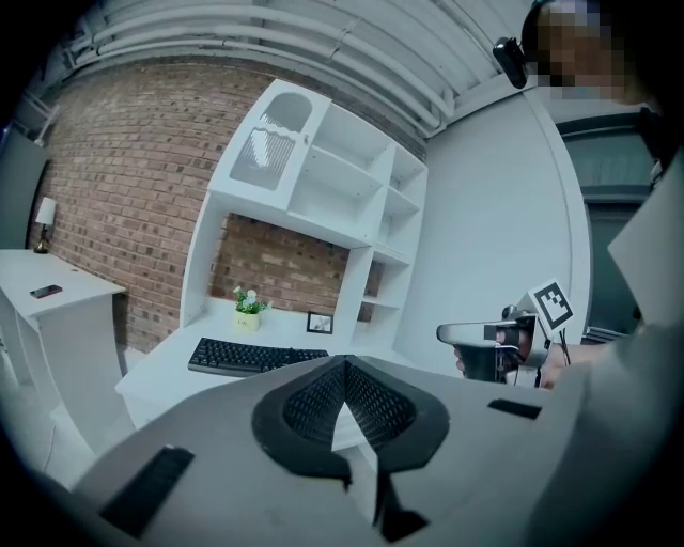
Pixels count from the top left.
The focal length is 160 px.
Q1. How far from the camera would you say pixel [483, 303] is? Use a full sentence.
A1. Pixel [483, 303] has a depth from the camera of 69.9 centimetres.

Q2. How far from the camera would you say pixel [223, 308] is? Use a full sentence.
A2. Pixel [223, 308] has a depth from the camera of 66.5 centimetres.

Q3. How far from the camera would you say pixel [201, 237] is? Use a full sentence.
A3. Pixel [201, 237] has a depth from the camera of 46.8 centimetres.

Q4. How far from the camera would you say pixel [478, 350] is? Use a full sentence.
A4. Pixel [478, 350] has a depth from the camera of 14.8 centimetres.

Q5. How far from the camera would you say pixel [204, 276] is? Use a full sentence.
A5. Pixel [204, 276] has a depth from the camera of 58.4 centimetres.

